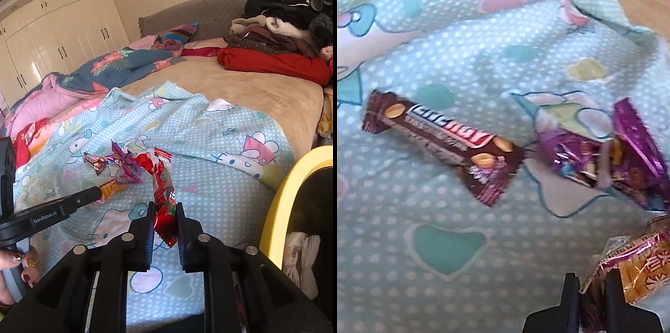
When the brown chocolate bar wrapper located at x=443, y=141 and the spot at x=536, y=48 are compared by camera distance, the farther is the spot at x=536, y=48.
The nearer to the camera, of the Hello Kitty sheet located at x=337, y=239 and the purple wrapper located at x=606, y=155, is the Hello Kitty sheet.
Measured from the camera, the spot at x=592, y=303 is 112 mm away.
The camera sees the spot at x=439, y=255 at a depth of 131 mm.
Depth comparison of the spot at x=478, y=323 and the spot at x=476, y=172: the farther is the spot at x=476, y=172.
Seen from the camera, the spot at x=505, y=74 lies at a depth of 217 mm.
